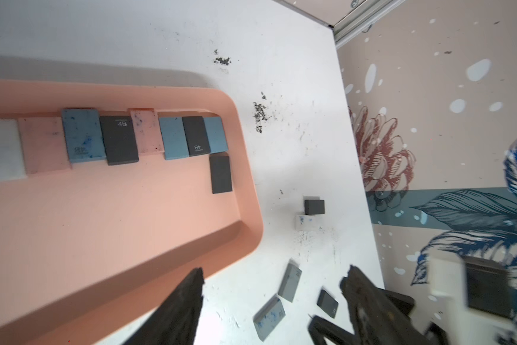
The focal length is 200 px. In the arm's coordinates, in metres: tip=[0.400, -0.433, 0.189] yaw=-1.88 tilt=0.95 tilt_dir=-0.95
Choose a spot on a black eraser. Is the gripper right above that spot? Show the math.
Black eraser: at (121, 152)
Where the gripper would land: (175, 242)
Offset right in the image ≈ -0.061 m
Offset up in the image ≈ 0.082 m
Image right, in the arm's axes = (cos(yaw), sin(yaw)) = (cos(-1.88), sin(-1.88)) = (-0.304, -0.953)
Image up, in the arm's axes = (-sin(yaw), cos(yaw)) = (0.953, -0.304)
Move = offset right * image right + offset up * image up = -0.061 * (-0.304, -0.953) + 0.082 * (0.953, -0.304) = (0.097, 0.033) m
Target = tip + move = (0.400, -0.433) + (0.097, 0.033) = (0.497, -0.400) m
Distance to move = sqrt(0.097^2 + 0.033^2) = 0.102 m
Lined up (within 0.02 m)? 0.102 >= 0.02, so no
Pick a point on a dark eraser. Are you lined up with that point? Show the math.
Dark eraser: at (220, 173)
Where the gripper would land: (175, 242)
Offset right in the image ≈ 0.043 m
Offset up in the image ≈ 0.076 m
Image right, in the arm's axes = (cos(yaw), sin(yaw)) = (cos(-1.88), sin(-1.88)) = (-0.304, -0.953)
Image up, in the arm's axes = (-sin(yaw), cos(yaw)) = (0.953, -0.304)
Move = offset right * image right + offset up * image up = 0.043 * (-0.304, -0.953) + 0.076 * (0.953, -0.304) = (0.059, -0.064) m
Target = tip + move = (0.400, -0.433) + (0.059, -0.064) = (0.459, -0.497) m
Distance to move = sqrt(0.059^2 + (-0.064)^2) = 0.087 m
Lined up (within 0.02 m)? 0.087 >= 0.02, so no
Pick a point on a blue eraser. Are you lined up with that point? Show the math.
Blue eraser: at (82, 128)
Where the gripper would land: (175, 242)
Offset right in the image ≈ -0.092 m
Offset up in the image ≈ 0.099 m
Image right, in the arm's axes = (cos(yaw), sin(yaw)) = (cos(-1.88), sin(-1.88)) = (-0.304, -0.953)
Image up, in the arm's axes = (-sin(yaw), cos(yaw)) = (0.953, -0.304)
Move = offset right * image right + offset up * image up = -0.092 * (-0.304, -0.953) + 0.099 * (0.953, -0.304) = (0.122, 0.058) m
Target = tip + move = (0.400, -0.433) + (0.122, 0.058) = (0.522, -0.375) m
Distance to move = sqrt(0.122^2 + 0.058^2) = 0.135 m
Lined up (within 0.02 m)? 0.135 >= 0.02, so no
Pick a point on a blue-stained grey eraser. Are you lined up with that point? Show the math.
Blue-stained grey eraser: at (171, 124)
Where the gripper would land: (175, 242)
Offset right in the image ≈ -0.021 m
Offset up in the image ≈ 0.121 m
Image right, in the arm's axes = (cos(yaw), sin(yaw)) = (cos(-1.88), sin(-1.88)) = (-0.304, -0.953)
Image up, in the arm's axes = (-sin(yaw), cos(yaw)) = (0.953, -0.304)
Move = offset right * image right + offset up * image up = -0.021 * (-0.304, -0.953) + 0.121 * (0.953, -0.304) = (0.122, -0.017) m
Target = tip + move = (0.400, -0.433) + (0.122, -0.017) = (0.522, -0.450) m
Distance to move = sqrt(0.122^2 + (-0.017)^2) = 0.123 m
Lined up (within 0.02 m)? 0.123 >= 0.02, so no
